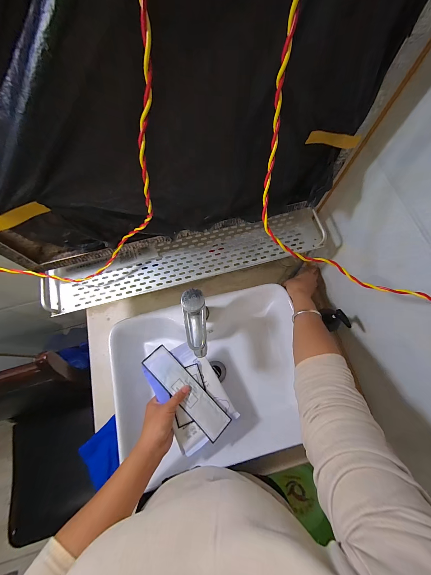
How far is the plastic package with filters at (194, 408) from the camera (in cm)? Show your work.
Edges: (161, 345), (213, 443)
Real size ≈ 24.0 cm
Size in the image = √((213 − 161)² + (443 − 345)²) = 111 px
Focal length ≈ 220 px
Distance from the camera = focal length × real size / size in the image = 220 × 24.0 / 111 = 47.6 cm
